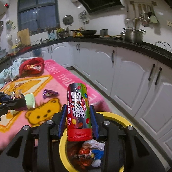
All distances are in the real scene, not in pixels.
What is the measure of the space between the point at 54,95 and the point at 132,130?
326mm

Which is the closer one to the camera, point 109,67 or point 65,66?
point 109,67

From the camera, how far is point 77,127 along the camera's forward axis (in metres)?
0.089

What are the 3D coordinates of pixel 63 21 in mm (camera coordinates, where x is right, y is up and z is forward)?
(-534, 1730, 1576)

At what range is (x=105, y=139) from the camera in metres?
0.065

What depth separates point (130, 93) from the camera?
0.666 meters

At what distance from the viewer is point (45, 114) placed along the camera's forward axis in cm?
25.0

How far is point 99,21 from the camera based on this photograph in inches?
47.34

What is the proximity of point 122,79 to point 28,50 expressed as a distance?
160.9 centimetres

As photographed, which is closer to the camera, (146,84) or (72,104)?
(72,104)

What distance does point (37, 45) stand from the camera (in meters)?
1.248

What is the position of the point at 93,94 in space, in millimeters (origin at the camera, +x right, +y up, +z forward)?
(31, -35, 337)

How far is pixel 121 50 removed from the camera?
595 mm

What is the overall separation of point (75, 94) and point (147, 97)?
2.110 feet

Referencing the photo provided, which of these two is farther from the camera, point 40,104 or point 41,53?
point 41,53

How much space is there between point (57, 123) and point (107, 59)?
823mm

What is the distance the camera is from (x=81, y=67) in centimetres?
142.3

